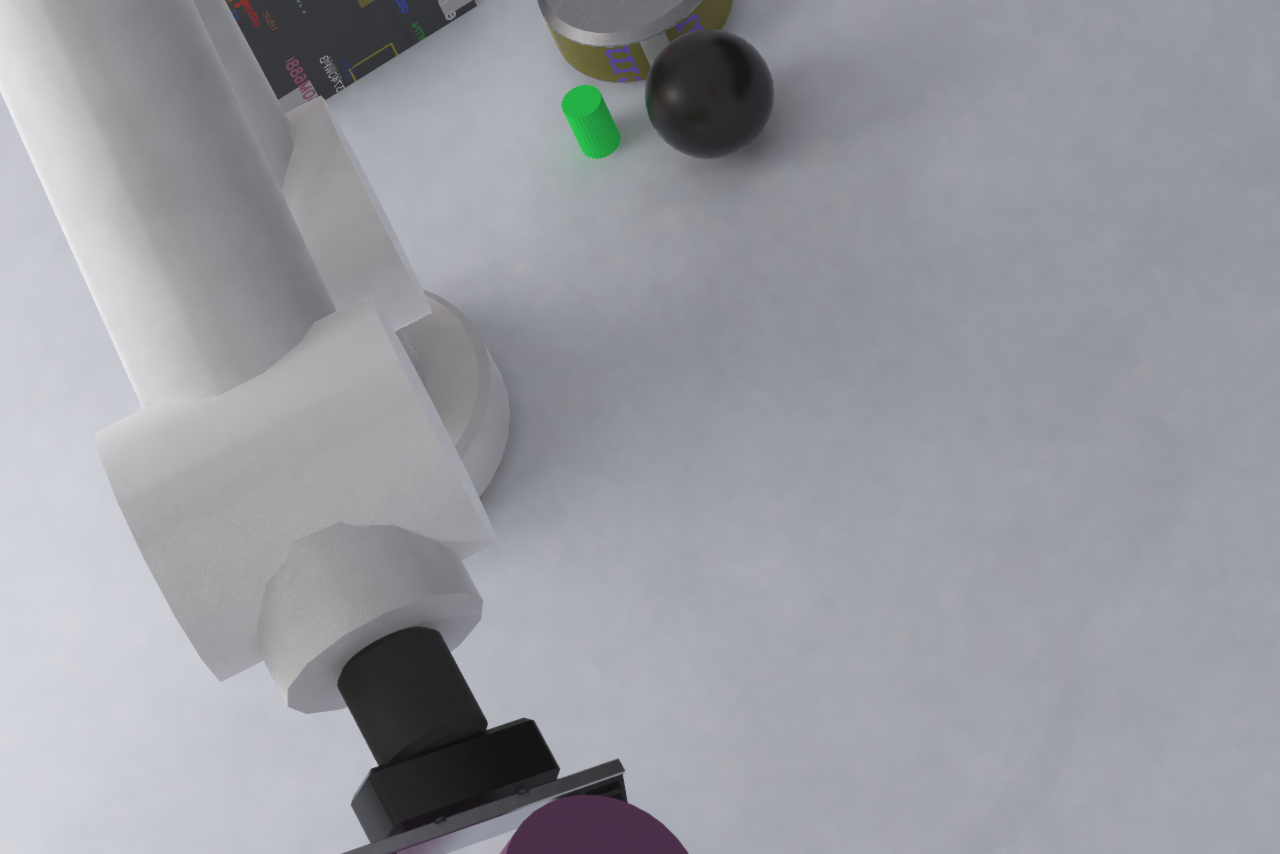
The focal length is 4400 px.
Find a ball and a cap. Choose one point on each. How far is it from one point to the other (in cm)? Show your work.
Ball: pixel (709, 94), depth ≈ 189.2 cm
Cap: pixel (591, 121), depth ≈ 193.5 cm
Gap in the image plane ≈ 5.2 cm
Depth gap = 193.5 - 189.2 = 4.3 cm
Straight-line distance = sqrt(gap in the image plane^2 + depth gap^2) = sqrt(5.2^2 + 4.3^2) = 6.7 cm
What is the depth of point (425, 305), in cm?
177.7
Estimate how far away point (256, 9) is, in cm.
196.5
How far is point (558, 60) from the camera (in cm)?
199.6
